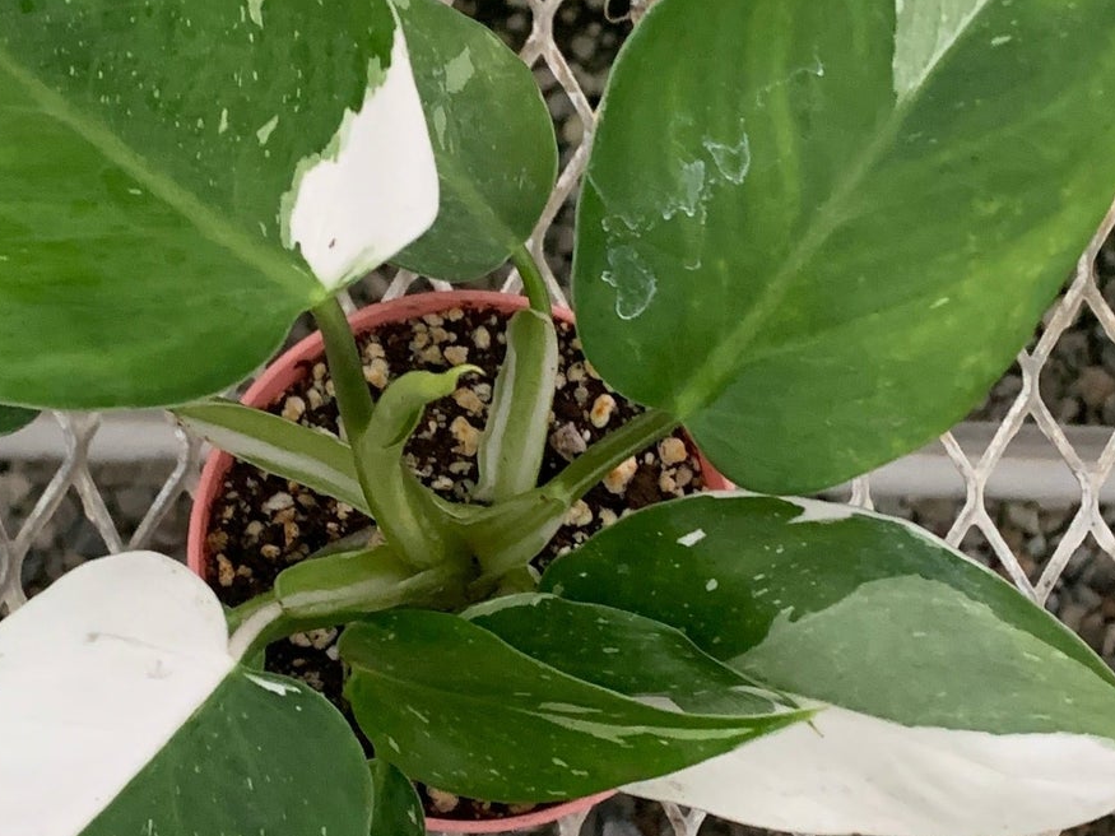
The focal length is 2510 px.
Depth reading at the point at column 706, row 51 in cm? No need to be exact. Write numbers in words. Thirty-seven centimetres.
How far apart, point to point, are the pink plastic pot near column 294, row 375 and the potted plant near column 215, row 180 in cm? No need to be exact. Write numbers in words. Eighteen centimetres.
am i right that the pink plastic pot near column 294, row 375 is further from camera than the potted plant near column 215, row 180 Yes.
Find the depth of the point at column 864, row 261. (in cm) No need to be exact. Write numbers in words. Thirty-seven centimetres.
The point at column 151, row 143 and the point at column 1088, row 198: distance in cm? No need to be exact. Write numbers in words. Thirteen centimetres.
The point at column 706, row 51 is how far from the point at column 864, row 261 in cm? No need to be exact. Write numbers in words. Four centimetres.
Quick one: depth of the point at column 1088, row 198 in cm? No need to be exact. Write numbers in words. Thirty-six centimetres.
